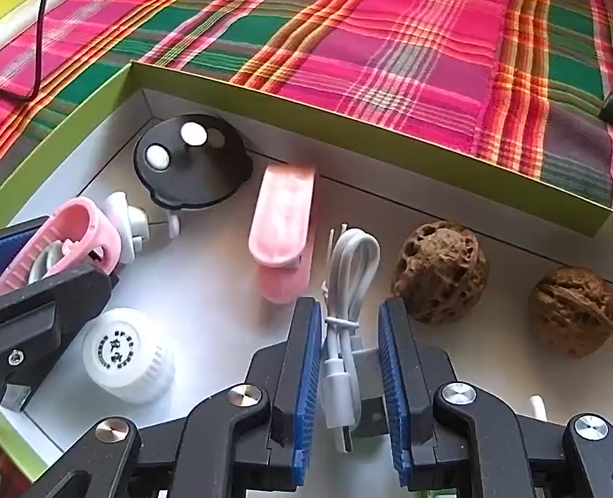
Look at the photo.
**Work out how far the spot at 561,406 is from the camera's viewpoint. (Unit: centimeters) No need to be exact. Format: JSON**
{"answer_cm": 11}

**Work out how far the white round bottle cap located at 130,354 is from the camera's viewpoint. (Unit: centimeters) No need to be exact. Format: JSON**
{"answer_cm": 12}

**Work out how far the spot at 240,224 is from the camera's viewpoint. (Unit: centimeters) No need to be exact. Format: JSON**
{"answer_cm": 16}

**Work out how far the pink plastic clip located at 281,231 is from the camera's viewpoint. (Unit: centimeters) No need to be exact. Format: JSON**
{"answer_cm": 13}

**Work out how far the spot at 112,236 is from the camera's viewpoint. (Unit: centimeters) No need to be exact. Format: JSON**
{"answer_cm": 12}

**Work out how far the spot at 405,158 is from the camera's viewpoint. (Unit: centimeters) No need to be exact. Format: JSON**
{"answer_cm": 14}

